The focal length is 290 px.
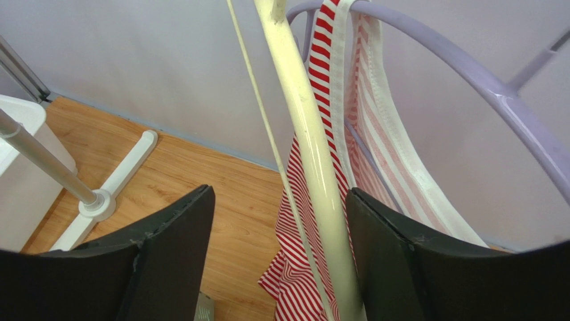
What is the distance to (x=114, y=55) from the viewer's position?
51.4 centimetres

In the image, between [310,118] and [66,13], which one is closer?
[310,118]

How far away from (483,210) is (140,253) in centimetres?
60.4

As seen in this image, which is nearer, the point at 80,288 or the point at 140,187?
the point at 80,288

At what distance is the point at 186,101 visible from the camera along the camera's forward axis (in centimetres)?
55.6

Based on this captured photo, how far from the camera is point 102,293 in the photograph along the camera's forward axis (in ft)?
0.196

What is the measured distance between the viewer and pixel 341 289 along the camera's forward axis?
120mm

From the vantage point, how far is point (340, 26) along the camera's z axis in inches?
7.78

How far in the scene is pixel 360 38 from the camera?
19.9cm

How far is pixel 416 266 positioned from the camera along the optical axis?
0.234 feet

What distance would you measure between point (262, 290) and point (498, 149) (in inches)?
17.09

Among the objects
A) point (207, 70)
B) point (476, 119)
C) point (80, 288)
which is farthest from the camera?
point (207, 70)

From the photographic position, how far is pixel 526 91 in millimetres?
321

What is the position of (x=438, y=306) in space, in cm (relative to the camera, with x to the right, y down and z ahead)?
(3.5, 3.3, 6.3)

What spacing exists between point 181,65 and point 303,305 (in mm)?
445

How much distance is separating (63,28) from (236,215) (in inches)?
18.06

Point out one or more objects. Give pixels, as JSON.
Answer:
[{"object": "cream hanger", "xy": [308, 147]}, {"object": "lavender hanger", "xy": [482, 80]}]

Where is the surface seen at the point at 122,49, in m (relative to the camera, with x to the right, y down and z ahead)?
(-0.276, -0.191, 0.494)
